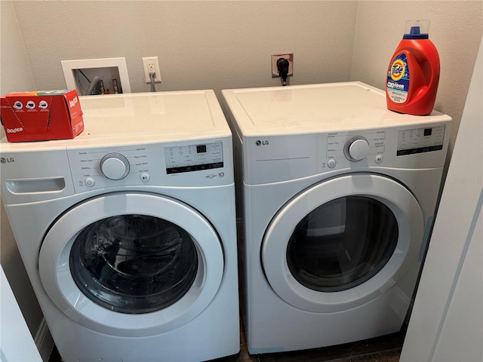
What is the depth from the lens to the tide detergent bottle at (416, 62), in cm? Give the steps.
Opposite edges: (419, 20), (408, 114)
True span parallel to the image plane ≈ 26.1 cm
Apparent span = √((419 - 408)² + (114 - 20)²) = 95 px
Focal length ≈ 360 px
Distance = focal length · true span / apparent span = 360 · 26.1 / 95 = 98.9 cm
